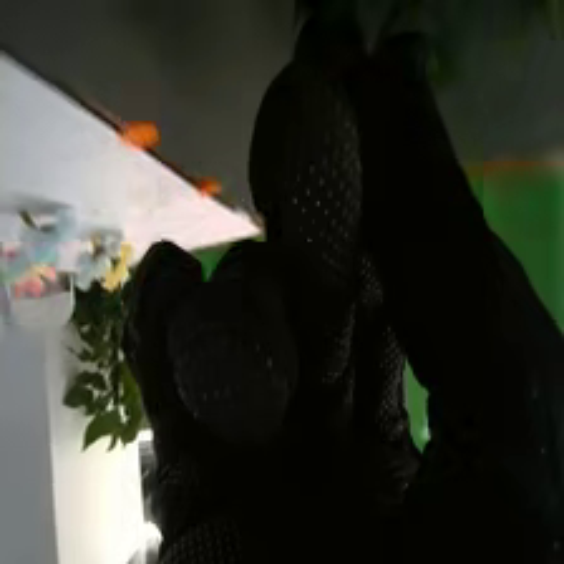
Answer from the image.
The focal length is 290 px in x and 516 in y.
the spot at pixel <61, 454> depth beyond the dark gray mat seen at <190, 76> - 2.22 m
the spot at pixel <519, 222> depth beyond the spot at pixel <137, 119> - 1.02 m
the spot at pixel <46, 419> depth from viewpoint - 2.28 m
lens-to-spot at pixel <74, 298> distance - 2.35 m
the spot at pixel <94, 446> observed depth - 2.59 m
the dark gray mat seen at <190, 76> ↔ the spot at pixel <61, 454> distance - 3.00 m
